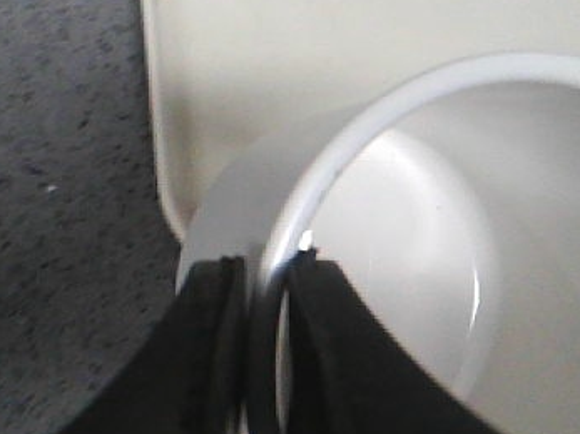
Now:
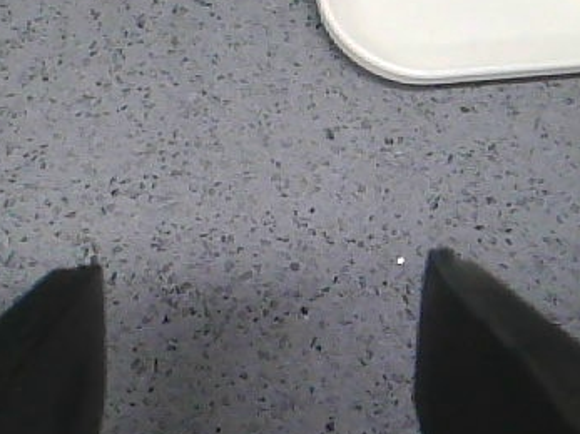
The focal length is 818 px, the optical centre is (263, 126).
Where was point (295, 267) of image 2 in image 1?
out of view
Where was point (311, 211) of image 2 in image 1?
hidden
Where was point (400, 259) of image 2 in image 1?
out of view
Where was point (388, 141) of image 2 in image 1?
hidden
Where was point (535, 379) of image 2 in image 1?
on the gripper
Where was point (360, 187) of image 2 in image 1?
hidden
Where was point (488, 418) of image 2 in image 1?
on the gripper
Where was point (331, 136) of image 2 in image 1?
hidden
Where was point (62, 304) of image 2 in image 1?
on the gripper
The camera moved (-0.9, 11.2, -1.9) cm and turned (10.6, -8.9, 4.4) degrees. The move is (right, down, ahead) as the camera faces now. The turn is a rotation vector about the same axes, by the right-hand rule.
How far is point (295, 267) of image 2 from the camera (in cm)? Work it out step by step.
Same point in image 1: out of view, so can't triangulate
Depth ≈ 24.8 cm
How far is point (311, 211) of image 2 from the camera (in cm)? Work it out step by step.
Same point in image 1: hidden, so can't triangulate
Depth ≈ 25.7 cm
